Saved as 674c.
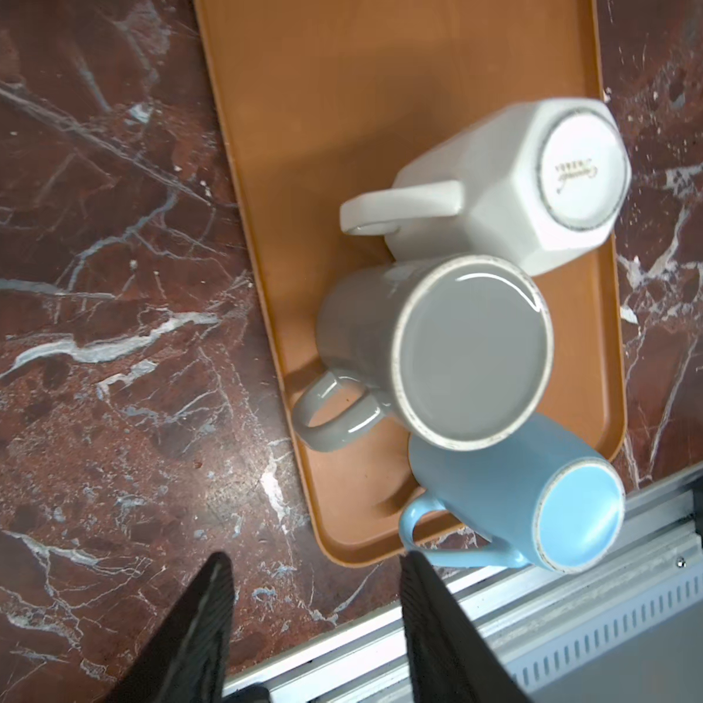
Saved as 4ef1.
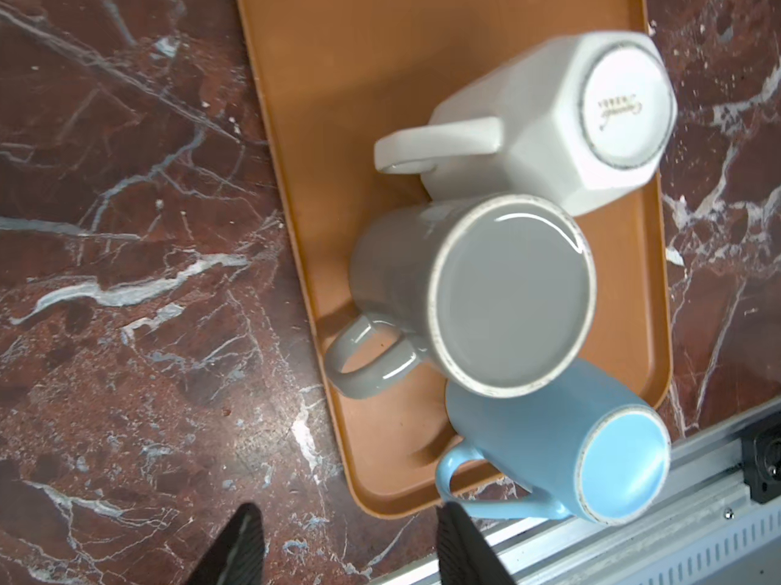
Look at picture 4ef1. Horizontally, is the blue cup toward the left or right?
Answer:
right
